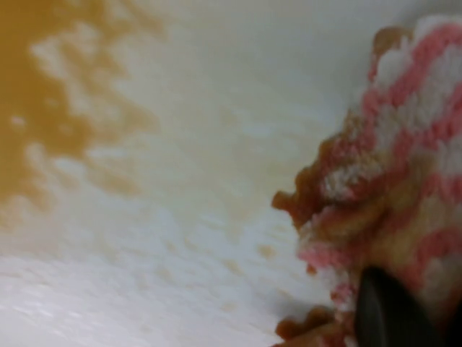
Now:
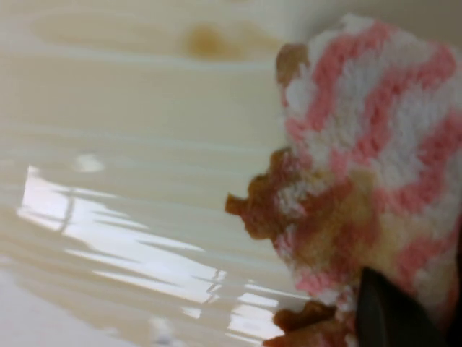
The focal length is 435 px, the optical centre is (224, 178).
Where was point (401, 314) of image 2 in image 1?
on the gripper
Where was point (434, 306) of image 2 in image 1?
on the gripper
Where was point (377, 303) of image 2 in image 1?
on the gripper
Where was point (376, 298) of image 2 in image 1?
on the gripper
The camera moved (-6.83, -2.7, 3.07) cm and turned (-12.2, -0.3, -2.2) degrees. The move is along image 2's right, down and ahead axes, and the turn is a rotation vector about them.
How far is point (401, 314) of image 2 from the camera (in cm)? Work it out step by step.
In image 1: it moves with the camera, so can't triangulate
Estimated depth: about 8.7 cm
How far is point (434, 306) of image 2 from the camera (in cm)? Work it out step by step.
In image 1: it moves with the camera, so can't triangulate
Estimated depth: about 10.1 cm
